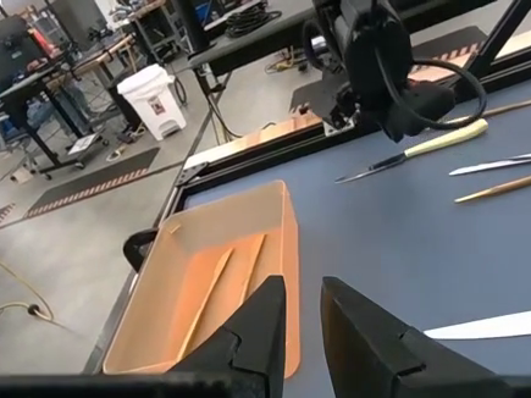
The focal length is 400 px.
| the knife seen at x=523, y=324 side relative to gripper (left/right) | Right |
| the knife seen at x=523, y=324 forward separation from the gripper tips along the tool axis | 16.9 cm |
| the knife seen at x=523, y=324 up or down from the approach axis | Down |
